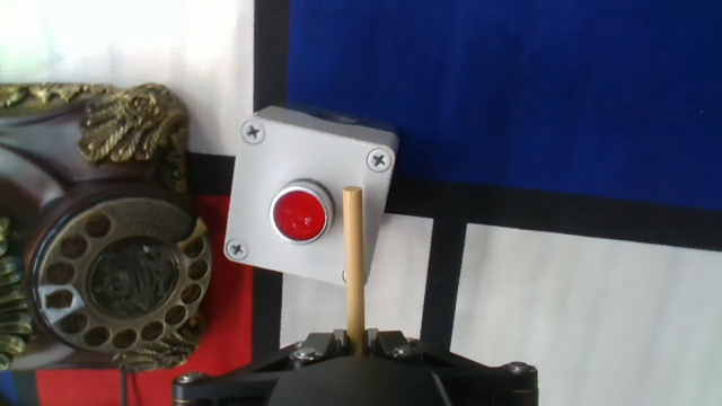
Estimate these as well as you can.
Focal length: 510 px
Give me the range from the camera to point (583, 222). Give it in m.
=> 0.316
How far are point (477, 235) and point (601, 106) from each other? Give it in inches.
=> 4.1
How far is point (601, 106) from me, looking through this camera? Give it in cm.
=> 29.6
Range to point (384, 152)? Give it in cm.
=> 23.4
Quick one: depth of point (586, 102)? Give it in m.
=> 0.296
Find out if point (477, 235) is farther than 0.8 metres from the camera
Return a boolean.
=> False
